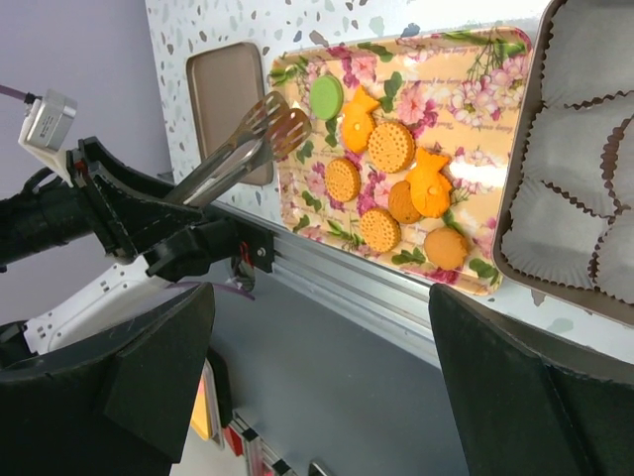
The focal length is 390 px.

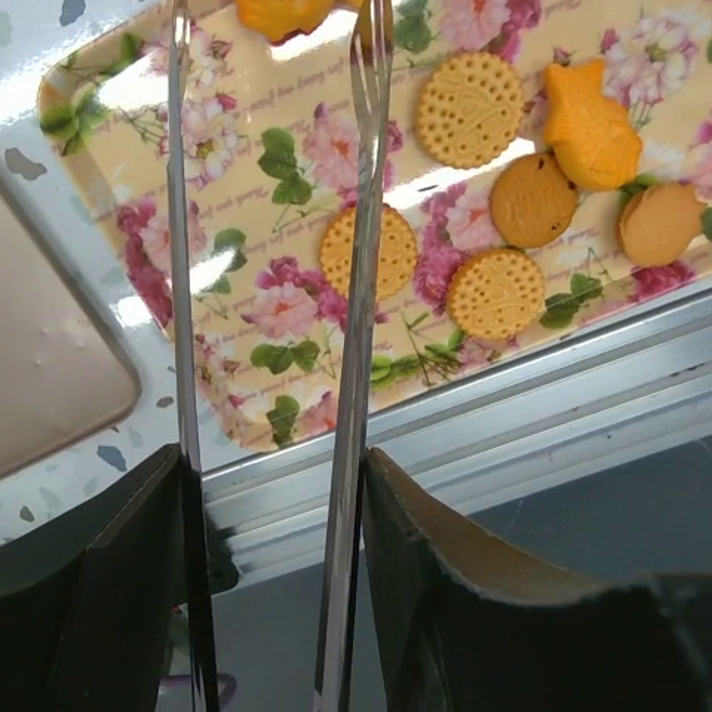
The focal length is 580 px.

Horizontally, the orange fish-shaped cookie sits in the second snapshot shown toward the right.
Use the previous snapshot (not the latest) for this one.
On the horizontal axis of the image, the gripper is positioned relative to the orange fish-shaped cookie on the left.
